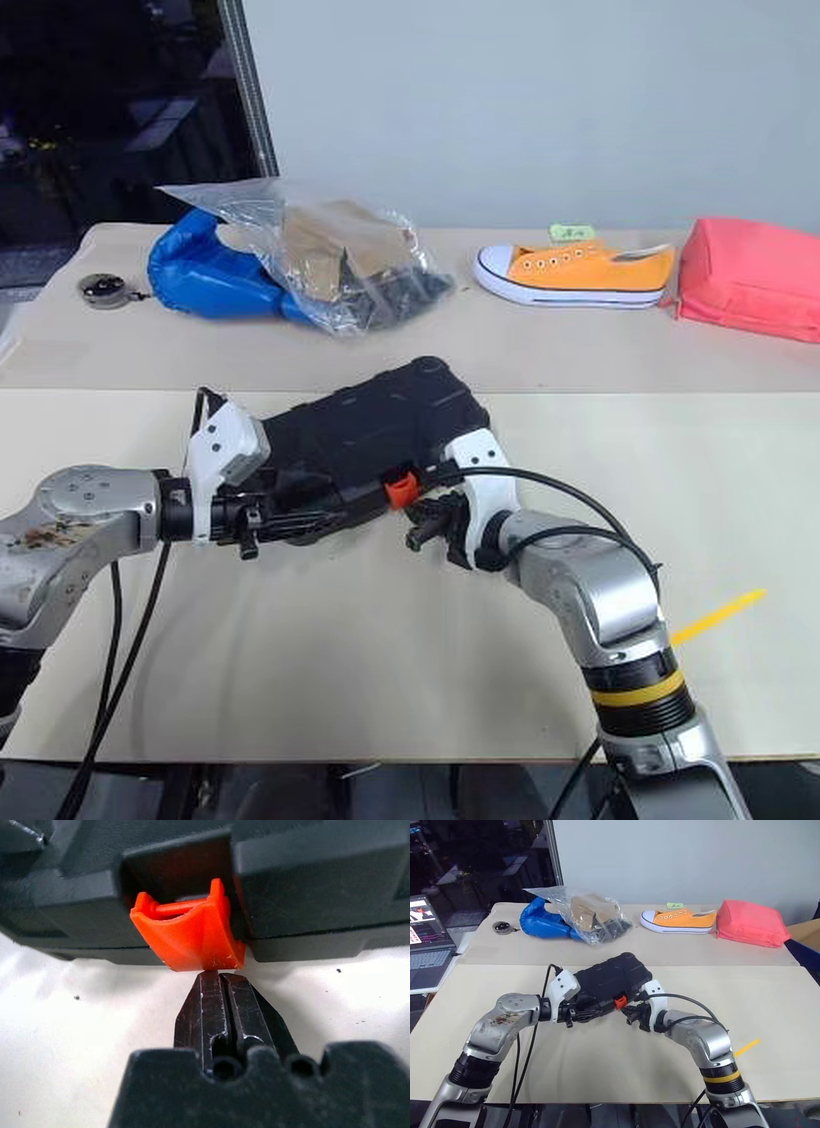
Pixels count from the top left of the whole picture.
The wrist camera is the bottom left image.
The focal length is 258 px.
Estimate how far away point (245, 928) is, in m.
0.09
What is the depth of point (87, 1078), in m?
0.12
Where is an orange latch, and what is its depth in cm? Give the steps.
Position in the image: (189, 932)
Edges: (143, 939), (229, 922)
Size in pixels = sqrt((229 - 143)**2 + (939 - 922)**2) = 88 px
Actual size ~ 2.7 cm
Depth = focal length * actual size / size in pixels = 258 * 2.7 / 88 = 7.9 cm
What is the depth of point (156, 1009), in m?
0.12
